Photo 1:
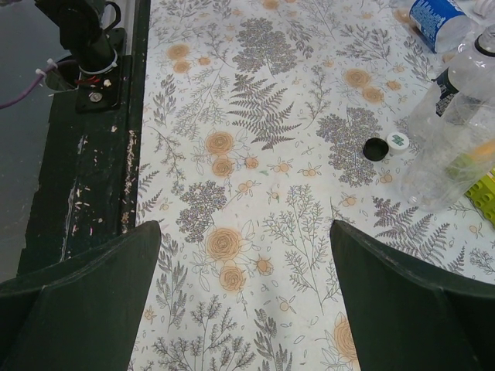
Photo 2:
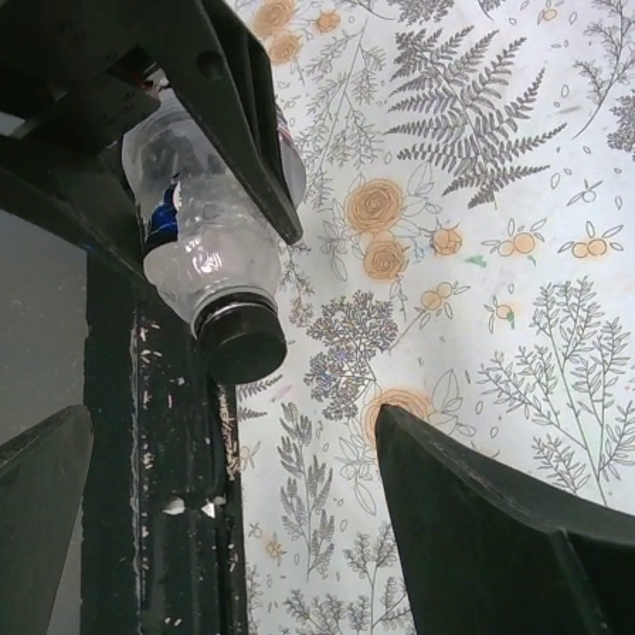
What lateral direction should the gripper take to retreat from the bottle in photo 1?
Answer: Left.
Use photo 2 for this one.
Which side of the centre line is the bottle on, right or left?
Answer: Left.
